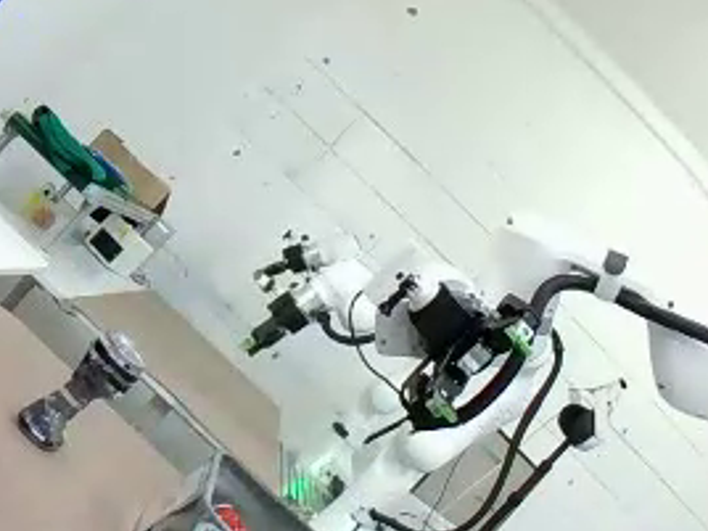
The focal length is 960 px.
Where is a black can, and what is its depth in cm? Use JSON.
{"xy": [70, 397], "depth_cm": 88.5}
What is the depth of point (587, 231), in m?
3.610
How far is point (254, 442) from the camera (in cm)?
226.6
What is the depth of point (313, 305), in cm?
211.1
